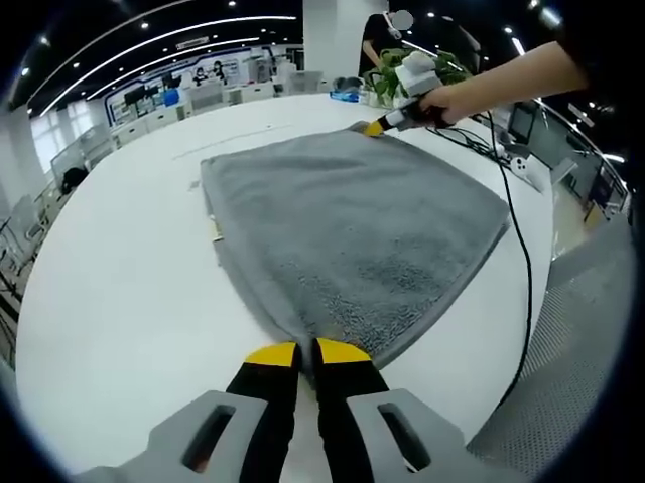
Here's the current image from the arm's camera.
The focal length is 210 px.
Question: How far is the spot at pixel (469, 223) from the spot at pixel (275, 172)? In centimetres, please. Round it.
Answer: 24

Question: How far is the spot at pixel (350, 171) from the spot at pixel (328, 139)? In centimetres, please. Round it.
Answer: 13

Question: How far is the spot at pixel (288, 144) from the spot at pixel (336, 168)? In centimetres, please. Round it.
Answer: 11

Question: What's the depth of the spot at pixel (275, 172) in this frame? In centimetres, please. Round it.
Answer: 26

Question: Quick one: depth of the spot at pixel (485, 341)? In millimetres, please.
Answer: 114

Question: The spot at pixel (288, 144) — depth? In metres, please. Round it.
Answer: 0.32

